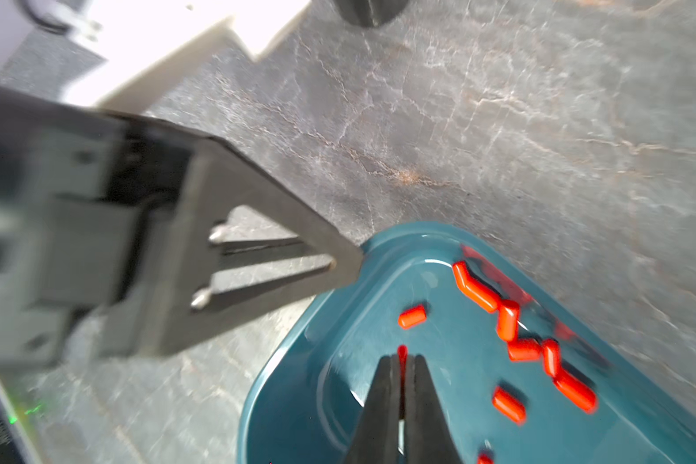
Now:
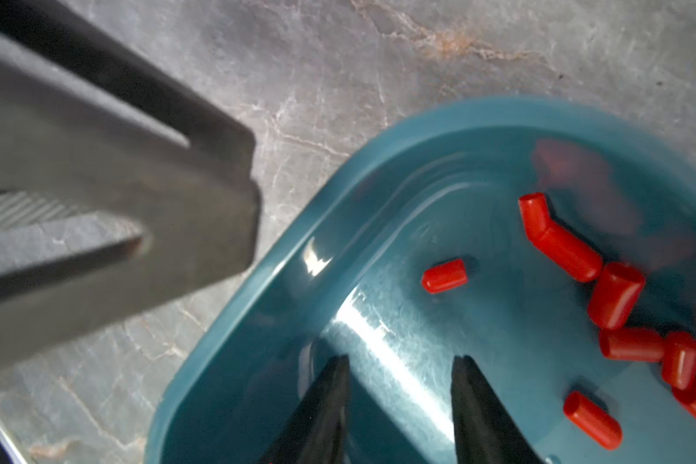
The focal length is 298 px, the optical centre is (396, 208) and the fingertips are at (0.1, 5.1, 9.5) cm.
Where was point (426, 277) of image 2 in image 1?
[400, 318]
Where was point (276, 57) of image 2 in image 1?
[305, 185]
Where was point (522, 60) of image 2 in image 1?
[447, 186]
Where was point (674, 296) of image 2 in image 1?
[544, 319]
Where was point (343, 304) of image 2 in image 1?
[346, 341]
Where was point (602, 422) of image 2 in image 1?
[514, 405]
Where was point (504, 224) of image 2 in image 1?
[445, 280]
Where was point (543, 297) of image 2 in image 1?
[471, 323]
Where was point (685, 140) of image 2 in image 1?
[536, 227]
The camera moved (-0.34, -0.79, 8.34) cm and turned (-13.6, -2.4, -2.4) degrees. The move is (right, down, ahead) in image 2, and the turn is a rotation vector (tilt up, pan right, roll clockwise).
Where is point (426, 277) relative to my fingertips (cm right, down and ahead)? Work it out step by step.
In image 1: (400, 318)
Lens distortion: small, but non-square pixels can throw off triangulation
Estimated depth ≈ 12.3 cm
Right of the camera ≈ 1.2 cm
Down from the camera ≈ 2.7 cm
From the fingertips = (right, down, depth) - fingertips = (1.2, 2.7, 12.3) - (0.1, 5.1, 9.5) = (1.1, -2.4, 2.8) cm
Between the fingers? no
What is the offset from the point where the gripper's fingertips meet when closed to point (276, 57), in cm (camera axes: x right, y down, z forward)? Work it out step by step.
In image 1: (305, 185)
Lens distortion: small, but non-square pixels can throw off triangulation
Estimated depth ≈ 13.8 cm
Right of the camera ≈ -5.6 cm
Down from the camera ≈ -6.5 cm
From the fingertips = (right, down, depth) - fingertips = (-5.6, -6.5, 13.8) - (0.1, 5.1, 9.5) = (-5.7, -11.6, 4.3) cm
Between the fingers? no
